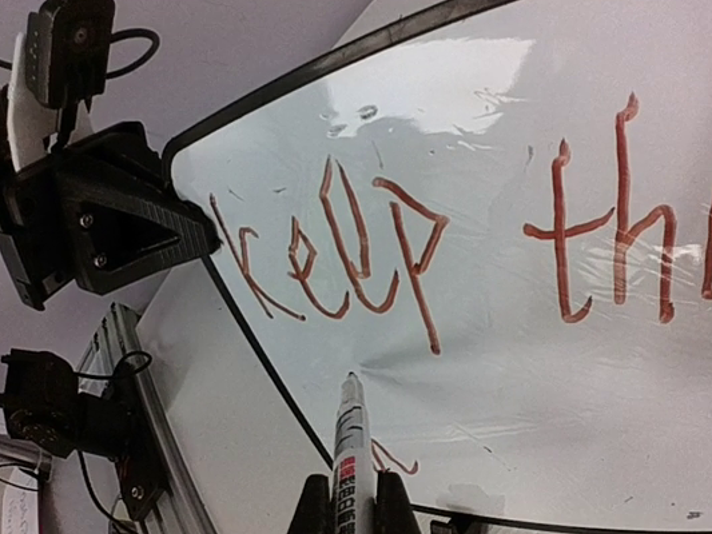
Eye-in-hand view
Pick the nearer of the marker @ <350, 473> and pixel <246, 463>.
the marker @ <350, 473>
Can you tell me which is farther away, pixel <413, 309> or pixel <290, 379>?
pixel <290, 379>
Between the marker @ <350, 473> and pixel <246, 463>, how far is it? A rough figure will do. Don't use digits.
eleven inches
